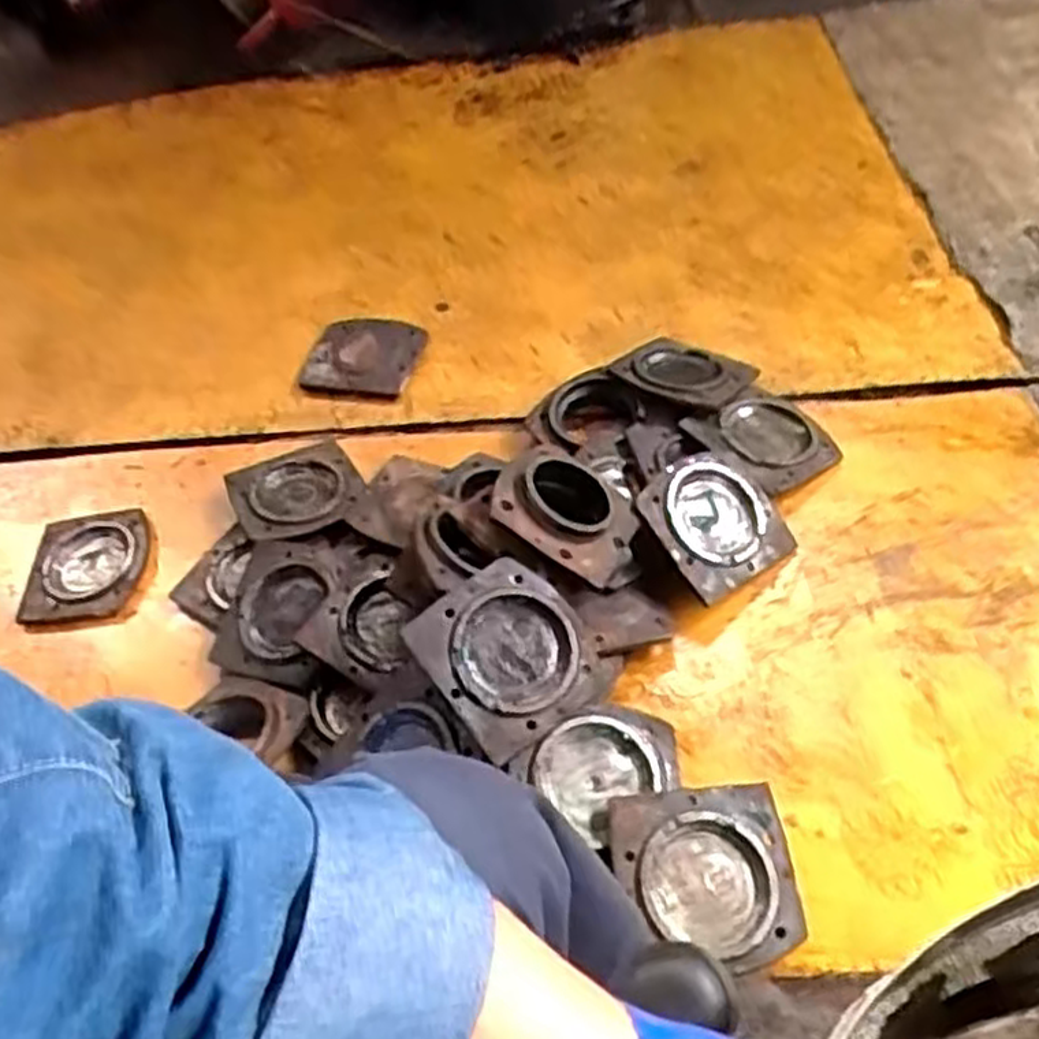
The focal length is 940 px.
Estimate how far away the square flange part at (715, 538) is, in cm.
114.5
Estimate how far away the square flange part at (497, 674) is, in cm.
93.0
